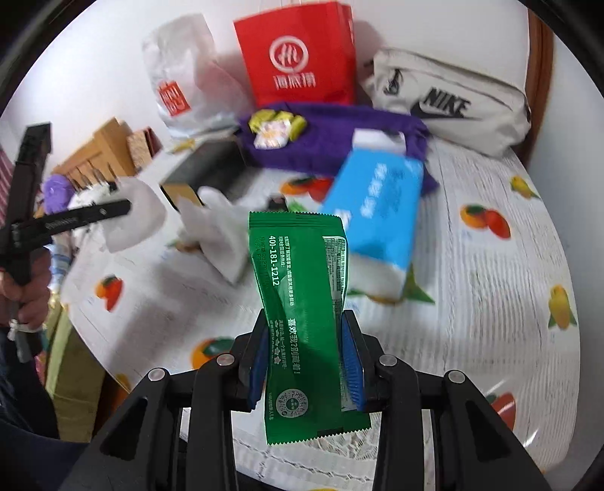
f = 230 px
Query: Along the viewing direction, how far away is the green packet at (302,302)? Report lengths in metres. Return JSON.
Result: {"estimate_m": 0.110}
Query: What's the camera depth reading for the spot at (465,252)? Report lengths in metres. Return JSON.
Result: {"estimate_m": 0.218}
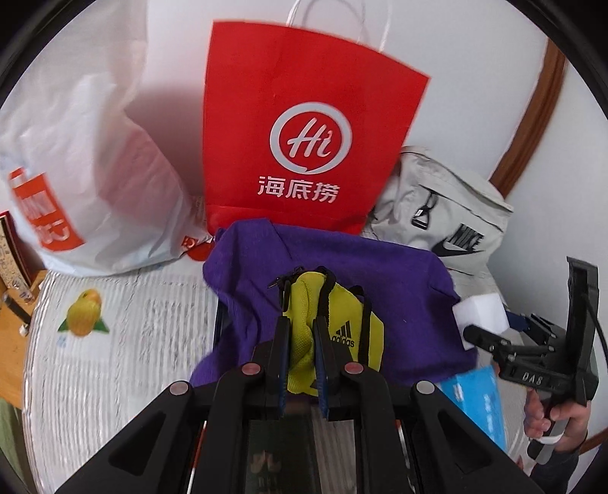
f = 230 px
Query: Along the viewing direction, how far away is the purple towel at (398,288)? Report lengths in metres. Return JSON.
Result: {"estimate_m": 0.327}
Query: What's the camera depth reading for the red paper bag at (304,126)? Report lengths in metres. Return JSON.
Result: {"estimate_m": 0.203}
